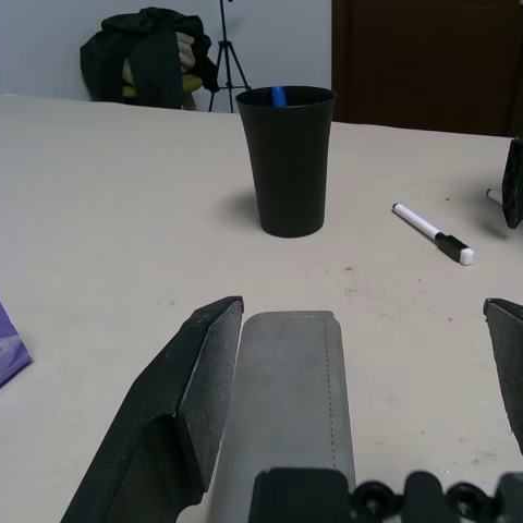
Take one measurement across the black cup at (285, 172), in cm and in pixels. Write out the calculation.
True size ≈ 13.4 cm
Edges: (285, 86), (285, 238)
Size in the image = 238 - 86 = 152 px
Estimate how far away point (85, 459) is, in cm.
20.2
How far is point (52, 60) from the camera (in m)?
1.469
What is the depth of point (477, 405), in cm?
22.5
